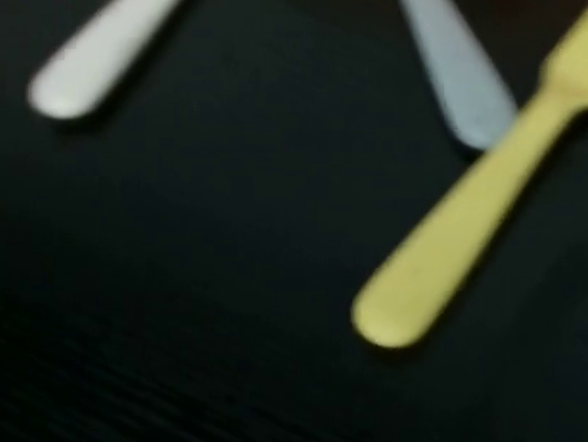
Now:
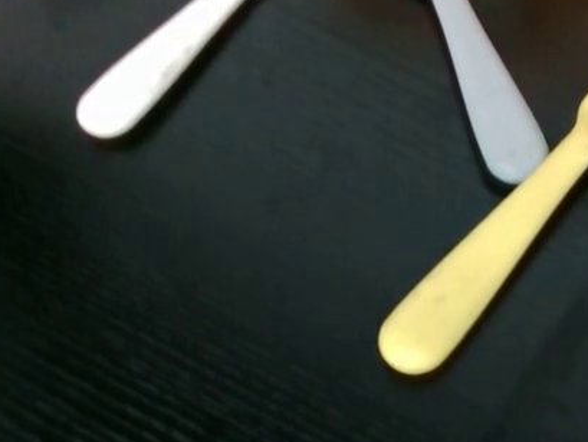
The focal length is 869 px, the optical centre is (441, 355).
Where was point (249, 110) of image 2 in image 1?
[214, 83]
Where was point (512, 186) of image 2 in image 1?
[481, 152]
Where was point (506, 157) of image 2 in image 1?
[474, 122]
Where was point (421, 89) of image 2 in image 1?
[390, 57]
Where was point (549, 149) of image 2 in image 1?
[518, 112]
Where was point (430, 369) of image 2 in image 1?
[408, 343]
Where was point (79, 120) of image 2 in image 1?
[33, 102]
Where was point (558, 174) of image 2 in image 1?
[530, 139]
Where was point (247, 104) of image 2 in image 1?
[212, 77]
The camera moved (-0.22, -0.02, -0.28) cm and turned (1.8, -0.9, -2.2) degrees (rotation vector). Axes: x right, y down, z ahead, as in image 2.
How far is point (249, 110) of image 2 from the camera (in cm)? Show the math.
In image 1: (214, 83)
Lens distortion: small
Corrected for the turn = (214, 83) rotated by (-1.8, 0.9, 2.2) degrees = (241, 106)
Parallax in x = 241 − 249 = -8 px, too small to triangulate
Depth ≈ 32.1 cm
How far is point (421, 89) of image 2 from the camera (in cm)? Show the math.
In image 1: (390, 57)
Lens distortion: small
Corrected for the turn = (390, 57) rotated by (-1.8, 0.9, 2.2) degrees = (415, 86)
Parallax in x = 415 − 421 = -6 px, too small to triangulate
Depth ≈ 32.6 cm
